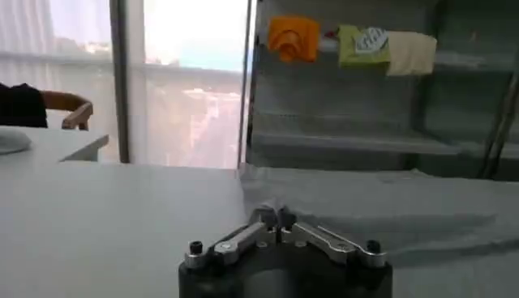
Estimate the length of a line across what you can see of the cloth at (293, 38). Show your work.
True size ≈ 17.7 cm
Edges: (269, 37), (318, 41)
Apparent size = √((318 - 269)² + (41 - 37)²) = 49 px
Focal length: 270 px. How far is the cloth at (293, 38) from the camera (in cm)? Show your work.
Distance = focal length · true size / apparent size = 270 · 17.7 / 49 = 97.5 cm
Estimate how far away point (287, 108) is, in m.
1.398
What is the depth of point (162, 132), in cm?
160.2
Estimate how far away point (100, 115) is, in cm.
157.5
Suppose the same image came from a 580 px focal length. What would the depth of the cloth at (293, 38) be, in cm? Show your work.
Distance = focal length · true size / apparent size = 580 · 17.7 / 49 = 209.5 cm
